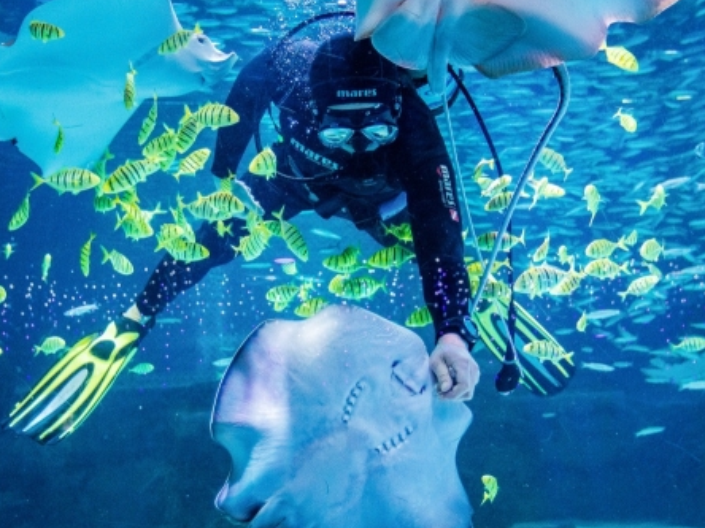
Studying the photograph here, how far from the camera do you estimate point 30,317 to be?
15.8 metres

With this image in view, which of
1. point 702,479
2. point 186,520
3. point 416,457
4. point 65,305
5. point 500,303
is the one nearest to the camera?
point 416,457

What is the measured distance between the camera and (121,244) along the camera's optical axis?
49.5 feet

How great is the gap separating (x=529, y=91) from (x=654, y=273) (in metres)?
4.32

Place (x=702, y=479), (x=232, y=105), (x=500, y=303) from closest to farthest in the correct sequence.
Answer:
(x=232, y=105) → (x=500, y=303) → (x=702, y=479)

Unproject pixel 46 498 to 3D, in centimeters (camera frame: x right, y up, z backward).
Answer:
(-445, -342, -867)

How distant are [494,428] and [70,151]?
7.18 m

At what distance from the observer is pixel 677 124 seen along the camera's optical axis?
11807 mm

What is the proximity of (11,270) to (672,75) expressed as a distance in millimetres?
14894

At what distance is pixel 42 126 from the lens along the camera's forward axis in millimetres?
4000

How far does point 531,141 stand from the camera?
39.7 ft

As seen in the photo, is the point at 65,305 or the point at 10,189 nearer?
the point at 10,189

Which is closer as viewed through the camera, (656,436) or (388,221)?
(388,221)

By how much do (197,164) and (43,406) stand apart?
1.85 m

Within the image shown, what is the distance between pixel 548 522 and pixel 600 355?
11.9 meters

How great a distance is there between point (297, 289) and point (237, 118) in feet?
5.87

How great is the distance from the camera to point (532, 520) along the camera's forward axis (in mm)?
8765

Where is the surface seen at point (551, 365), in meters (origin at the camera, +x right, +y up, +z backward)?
(1.73, -0.89, -5.68)

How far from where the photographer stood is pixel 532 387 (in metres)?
5.51

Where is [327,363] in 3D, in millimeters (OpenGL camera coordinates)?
(-83, -327, -2038)

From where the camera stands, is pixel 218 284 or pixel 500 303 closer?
pixel 500 303

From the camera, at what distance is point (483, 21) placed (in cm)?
159

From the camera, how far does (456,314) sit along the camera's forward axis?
2.33m
